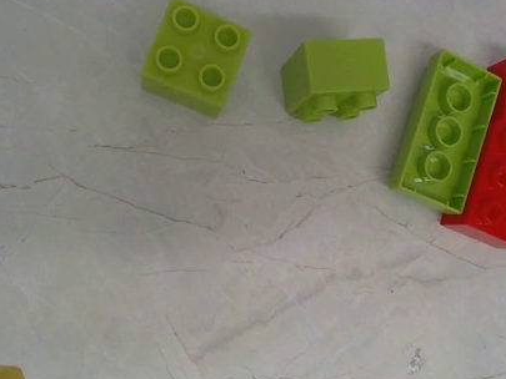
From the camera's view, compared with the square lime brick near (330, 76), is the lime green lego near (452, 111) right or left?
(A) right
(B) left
(A)
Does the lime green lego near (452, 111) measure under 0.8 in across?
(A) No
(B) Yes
(A)
